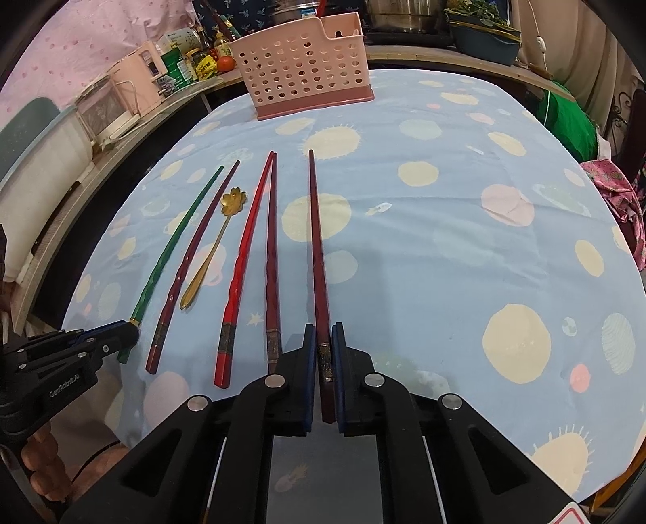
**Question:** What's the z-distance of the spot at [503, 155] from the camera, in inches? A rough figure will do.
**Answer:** Roughly 7 in from the viewpoint.

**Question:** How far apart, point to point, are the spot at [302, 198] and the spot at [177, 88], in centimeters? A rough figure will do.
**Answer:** Close to 88 cm.

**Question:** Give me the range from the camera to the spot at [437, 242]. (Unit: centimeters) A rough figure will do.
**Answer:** Its depth is about 15 cm.

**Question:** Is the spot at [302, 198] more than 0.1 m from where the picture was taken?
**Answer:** yes

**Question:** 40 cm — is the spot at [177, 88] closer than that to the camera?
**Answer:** no

